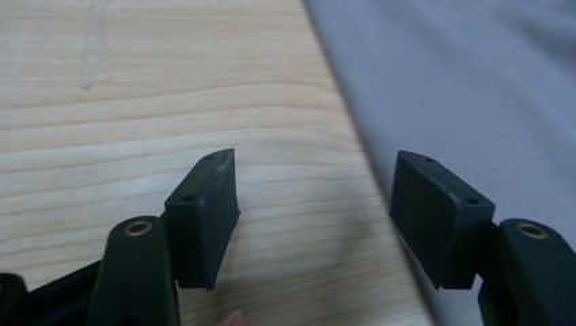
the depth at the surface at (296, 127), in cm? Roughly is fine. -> 13 centimetres
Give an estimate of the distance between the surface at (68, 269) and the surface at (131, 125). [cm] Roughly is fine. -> 6 centimetres
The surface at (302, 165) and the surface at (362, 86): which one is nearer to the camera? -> The surface at (302, 165)
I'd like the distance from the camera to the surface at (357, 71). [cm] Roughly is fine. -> 15 centimetres
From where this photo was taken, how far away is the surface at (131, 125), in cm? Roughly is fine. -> 12 centimetres
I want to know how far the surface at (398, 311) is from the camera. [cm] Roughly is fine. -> 10 centimetres
